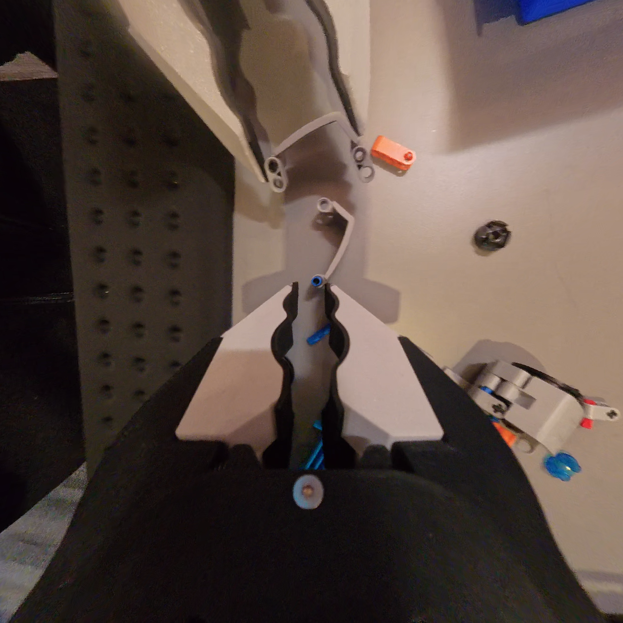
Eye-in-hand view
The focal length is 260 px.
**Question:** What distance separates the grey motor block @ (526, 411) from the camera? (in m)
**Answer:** 0.12 m

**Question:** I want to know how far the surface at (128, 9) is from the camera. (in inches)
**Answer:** 3 in

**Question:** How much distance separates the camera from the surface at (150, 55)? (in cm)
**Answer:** 9 cm

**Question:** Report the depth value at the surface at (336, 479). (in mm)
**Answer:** 51 mm

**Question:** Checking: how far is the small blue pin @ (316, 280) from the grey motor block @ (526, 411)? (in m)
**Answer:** 0.12 m

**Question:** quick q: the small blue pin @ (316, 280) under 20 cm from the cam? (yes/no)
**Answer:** yes

